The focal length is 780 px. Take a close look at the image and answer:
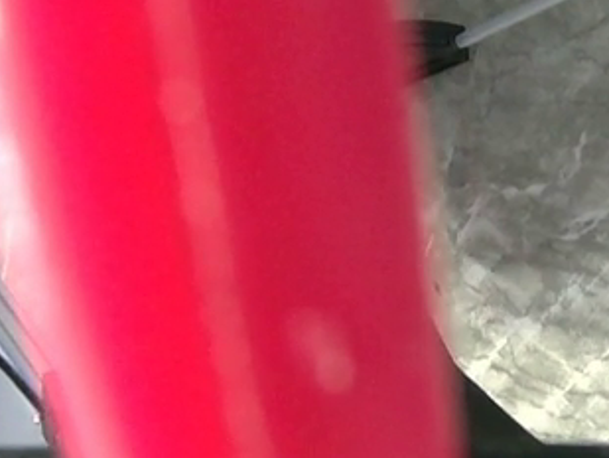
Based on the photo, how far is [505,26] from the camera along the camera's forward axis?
0.862ft

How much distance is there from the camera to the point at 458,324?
11.91 inches

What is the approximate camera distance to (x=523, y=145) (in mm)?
265

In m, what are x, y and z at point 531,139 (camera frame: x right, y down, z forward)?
(0.079, -0.031, 0.262)

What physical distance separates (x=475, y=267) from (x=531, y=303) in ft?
0.089

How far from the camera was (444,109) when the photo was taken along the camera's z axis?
291mm

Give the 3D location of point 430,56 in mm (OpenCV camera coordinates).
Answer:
(47, -64, 285)

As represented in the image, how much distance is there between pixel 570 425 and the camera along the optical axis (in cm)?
26.8

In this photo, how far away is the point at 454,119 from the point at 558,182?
2.01 inches

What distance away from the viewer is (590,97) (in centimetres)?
24.0

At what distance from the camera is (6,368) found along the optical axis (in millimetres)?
733

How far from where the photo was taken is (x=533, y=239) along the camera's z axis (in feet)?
0.879

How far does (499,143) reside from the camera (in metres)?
0.273

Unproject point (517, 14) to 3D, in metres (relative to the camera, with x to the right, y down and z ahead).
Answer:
(0.073, -0.074, 0.258)
